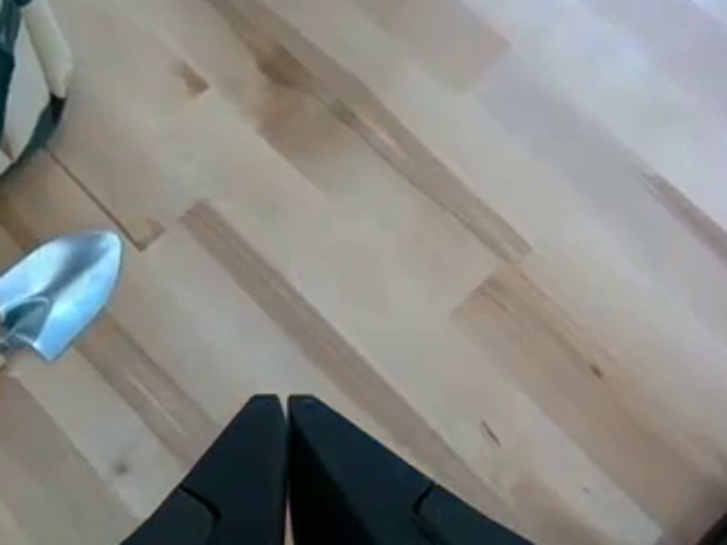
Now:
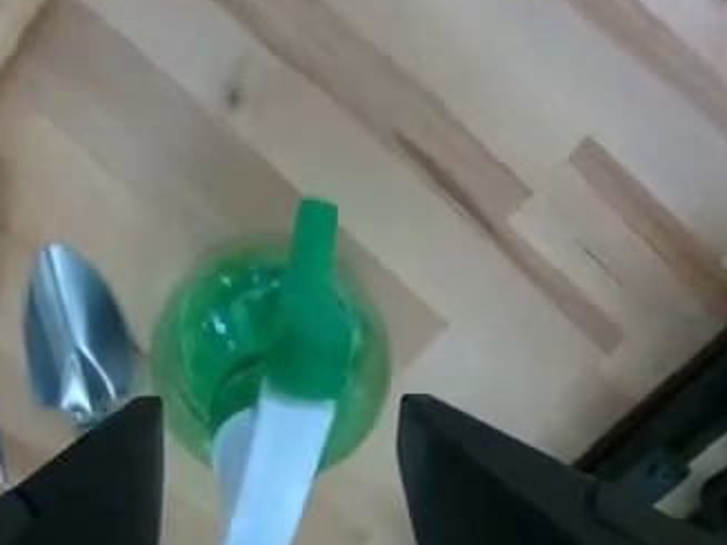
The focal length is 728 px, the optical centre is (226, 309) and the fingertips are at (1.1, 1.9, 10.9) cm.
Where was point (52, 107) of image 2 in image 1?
out of view
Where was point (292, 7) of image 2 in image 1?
[176, 408]
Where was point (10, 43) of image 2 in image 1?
out of view
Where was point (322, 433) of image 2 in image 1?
out of view
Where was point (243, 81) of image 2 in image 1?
[131, 456]
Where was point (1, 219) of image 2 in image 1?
out of view
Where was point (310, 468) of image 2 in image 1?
out of view
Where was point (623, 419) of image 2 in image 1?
out of view
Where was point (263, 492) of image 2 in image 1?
out of view
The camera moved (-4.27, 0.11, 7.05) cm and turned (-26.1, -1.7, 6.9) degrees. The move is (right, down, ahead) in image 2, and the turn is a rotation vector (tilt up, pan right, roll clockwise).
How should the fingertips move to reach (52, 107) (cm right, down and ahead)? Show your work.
Match in image 1: out of view, so can't triangulate
Estimated depth ≈ 28.3 cm
Right of the camera = (x - centre x) * depth / focal length = (52 - 226) * 28.3 / 728 = -6.8 cm
Down from the camera = (y - centre y) * depth / focal length = (107 - 309) * 28.3 / 728 = -7.9 cm
Offset = (right, down, depth) - fingertips = (-6.8, -7.9, 28.3) - (1.1, 1.9, 10.9) = (-7.9, -9.8, 17.4) cm
Would closing now pinch that exact spot? no
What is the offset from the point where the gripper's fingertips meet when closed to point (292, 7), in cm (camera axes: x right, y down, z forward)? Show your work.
Match in image 1: (176, 408)
Lens distortion: small
With the camera's turn undone = (176, 408) rotated by (26.1, 1.7, -6.9) degrees = (188, 73)
Shift in x = 188 - 292 = -104 px
Pixels from centre = 188 - 226 = -38 px
Depth = (focal length * move right - pixels from centre * move ahead) / shift = (728 * (-4.27) - (-38) * 7.05) / (-104) = (-3108.56 - (-267.9)) / (-104) = -2840.66 / (-104) = 27.3 cm
Right of the camera = (x - centre x) * depth / focal length = (292 - 226) * 27.3 / 728 = 2.5 cm
Down from the camera = (y - centre y) * depth / focal length = (7 - 309) * 27.3 / 728 = -11.3 cm
Offset = (right, down, depth) - fingertips = (2.5, -11.3, 27.3) - (1.1, 1.9, 10.9) = (1.4, -13.2, 16.4) cm
Would closing now pinch that exact spot? no
